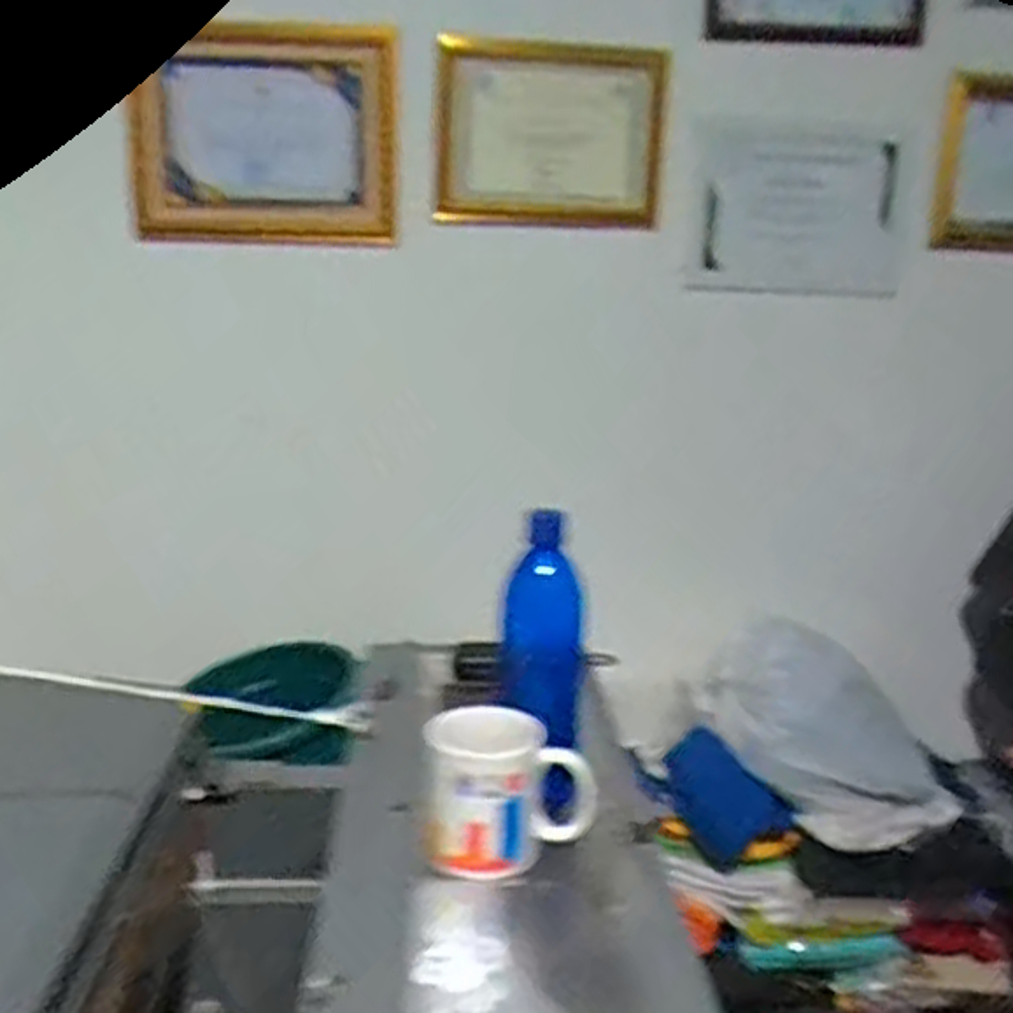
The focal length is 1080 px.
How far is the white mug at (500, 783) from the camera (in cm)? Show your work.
Edge pixels: (424, 793), (597, 793)
Physical size ~ 12.6 cm
Size in pixels = 597 - 424 = 173 px
Distance from the camera = focal length * physical size / size in pixels = 1080 * 12.6 / 173 = 78.7 cm
